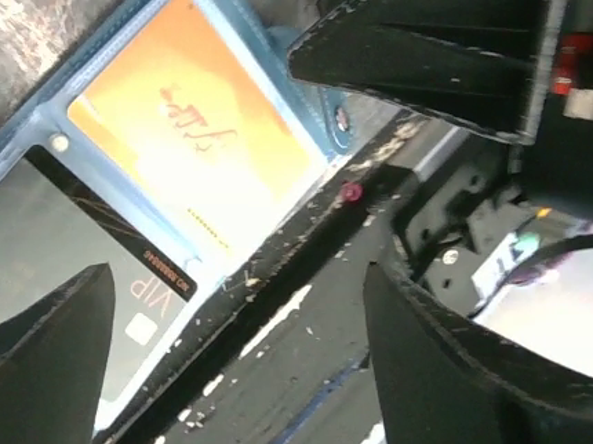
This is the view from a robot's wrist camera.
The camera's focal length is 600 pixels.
**teleop here, will the orange credit card at 174,111 fit between the pads at 10 cm open?**
Yes.

